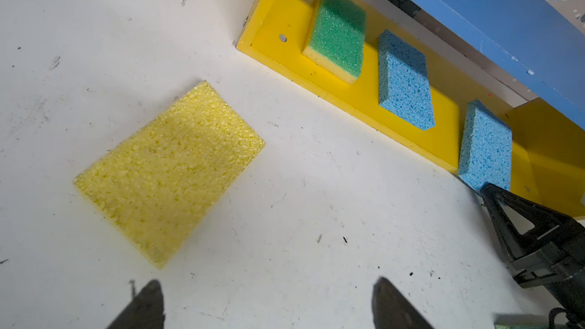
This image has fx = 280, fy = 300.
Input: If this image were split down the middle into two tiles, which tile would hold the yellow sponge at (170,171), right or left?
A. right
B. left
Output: B.
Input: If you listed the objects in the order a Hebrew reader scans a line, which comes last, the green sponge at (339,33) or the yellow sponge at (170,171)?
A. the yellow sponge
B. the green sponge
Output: A.
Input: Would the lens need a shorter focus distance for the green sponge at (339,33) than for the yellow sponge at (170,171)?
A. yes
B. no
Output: B.
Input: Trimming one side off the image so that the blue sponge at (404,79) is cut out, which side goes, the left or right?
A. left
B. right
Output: B.
